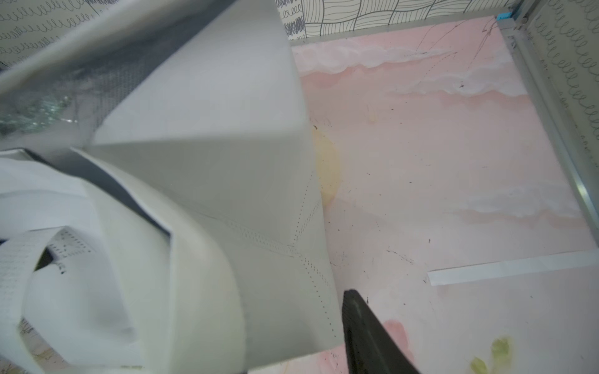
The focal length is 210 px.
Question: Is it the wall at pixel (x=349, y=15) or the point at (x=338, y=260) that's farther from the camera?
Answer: The wall at pixel (x=349, y=15) is further.

